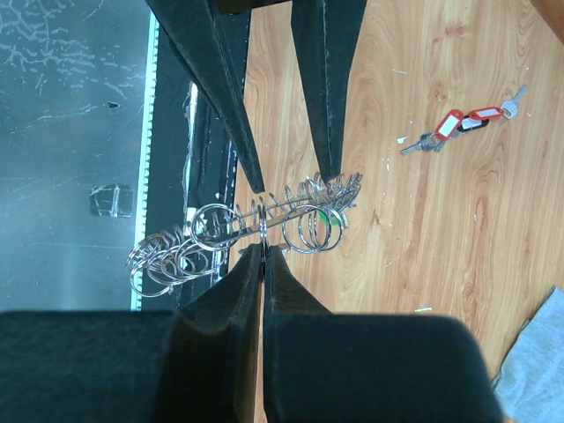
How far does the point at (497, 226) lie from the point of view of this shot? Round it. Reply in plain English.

The estimated depth of the point at (497, 226) from the camera is 50 centimeters.

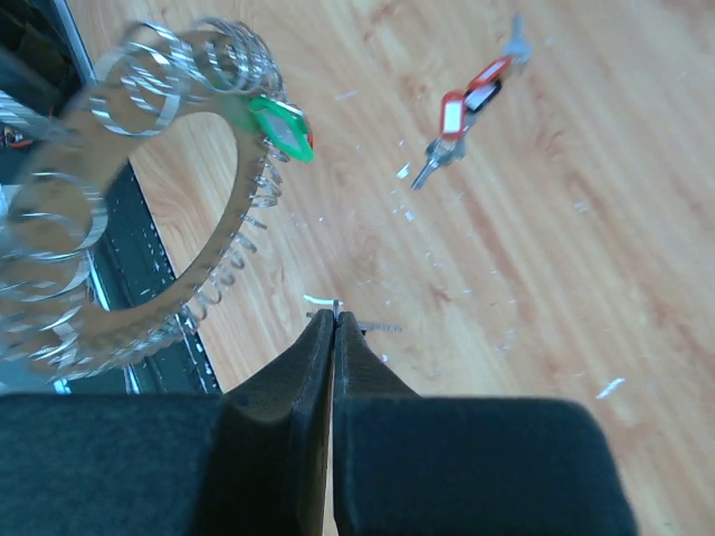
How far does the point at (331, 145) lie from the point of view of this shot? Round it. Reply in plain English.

The estimated depth of the point at (331, 145) from the camera is 40 centimeters.

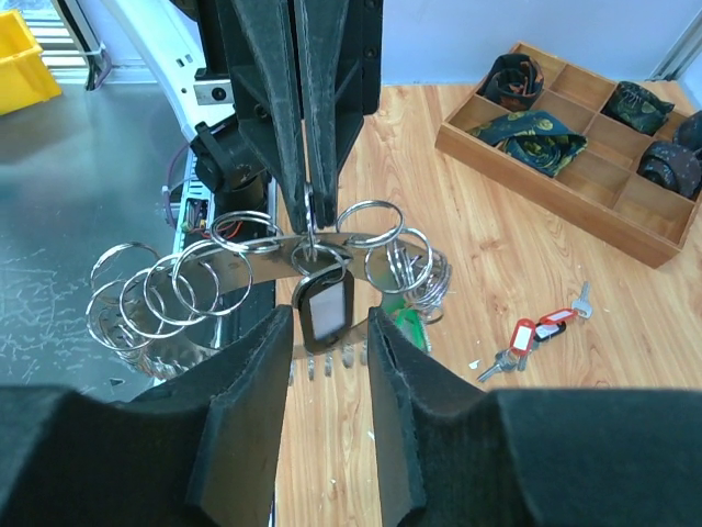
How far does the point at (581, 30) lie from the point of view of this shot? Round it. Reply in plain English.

The estimated depth of the point at (581, 30) from the camera is 72 centimeters.

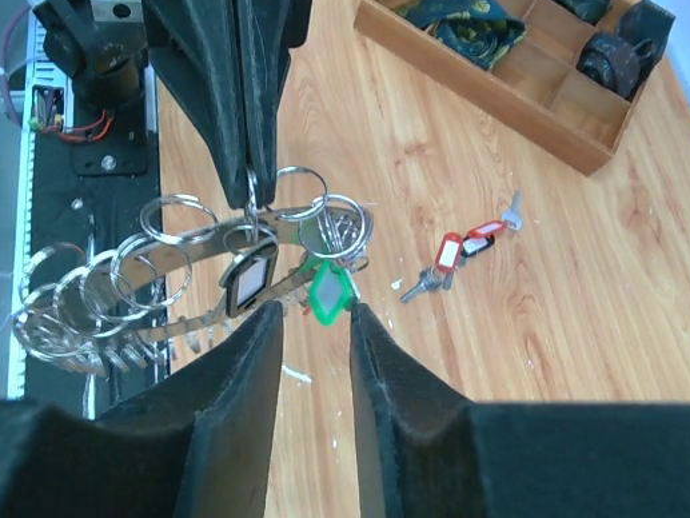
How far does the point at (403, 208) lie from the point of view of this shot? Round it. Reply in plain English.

The estimated depth of the point at (403, 208) from the camera is 57 centimeters.

